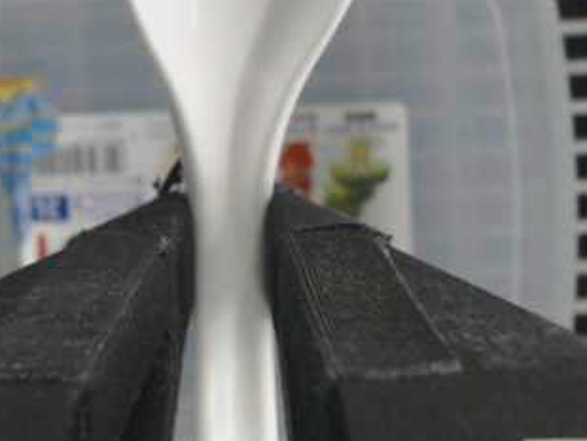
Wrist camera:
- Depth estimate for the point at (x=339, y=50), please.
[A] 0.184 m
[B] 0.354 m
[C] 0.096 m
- [B]
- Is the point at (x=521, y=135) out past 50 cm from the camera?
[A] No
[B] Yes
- [A]
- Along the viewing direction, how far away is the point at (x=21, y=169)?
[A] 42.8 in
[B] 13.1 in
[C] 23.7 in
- [B]
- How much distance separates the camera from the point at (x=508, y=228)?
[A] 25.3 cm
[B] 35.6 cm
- [B]
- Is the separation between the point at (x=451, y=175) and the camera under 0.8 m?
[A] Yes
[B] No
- [A]
